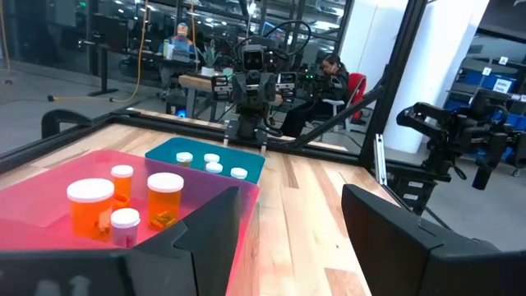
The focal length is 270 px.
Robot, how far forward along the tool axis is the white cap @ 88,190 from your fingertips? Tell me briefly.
About 166 mm, forward only.
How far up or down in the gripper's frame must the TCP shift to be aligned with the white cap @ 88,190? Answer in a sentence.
Shift 87 mm down.
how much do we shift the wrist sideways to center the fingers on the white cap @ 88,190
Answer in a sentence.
My estimate is 210 mm to the left.
